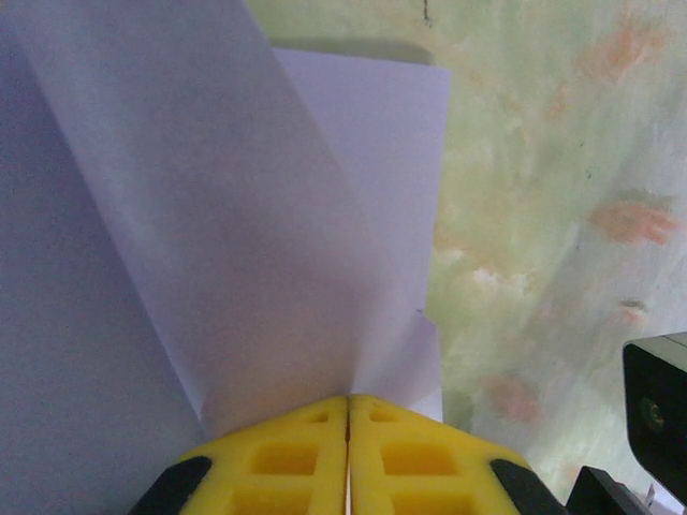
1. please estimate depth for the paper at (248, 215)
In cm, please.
6.7 centimetres
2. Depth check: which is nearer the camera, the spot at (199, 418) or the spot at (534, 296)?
The spot at (199, 418)
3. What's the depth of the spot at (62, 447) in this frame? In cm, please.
5.7 centimetres
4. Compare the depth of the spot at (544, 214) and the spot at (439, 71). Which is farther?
The spot at (544, 214)
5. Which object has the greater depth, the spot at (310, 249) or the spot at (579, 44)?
The spot at (579, 44)
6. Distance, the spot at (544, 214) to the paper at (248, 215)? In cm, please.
10.9 centimetres
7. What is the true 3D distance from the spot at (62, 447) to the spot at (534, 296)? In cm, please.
14.1 centimetres
